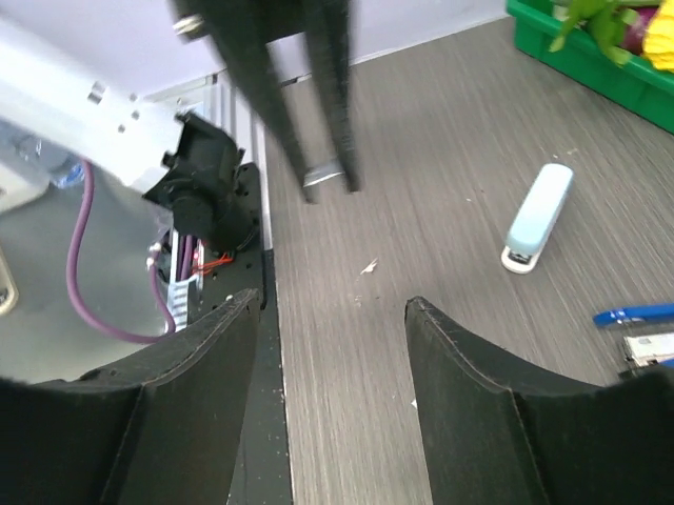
camera to the pale teal stapler distance pls
A: 24 cm
B: 35 cm
C: 51 cm
D: 16 cm
B: 35 cm
How far left/right must the TCP travel to sit in line with the pale teal stapler?
A: right: 17 cm
B: left: 17 cm
A: right: 17 cm
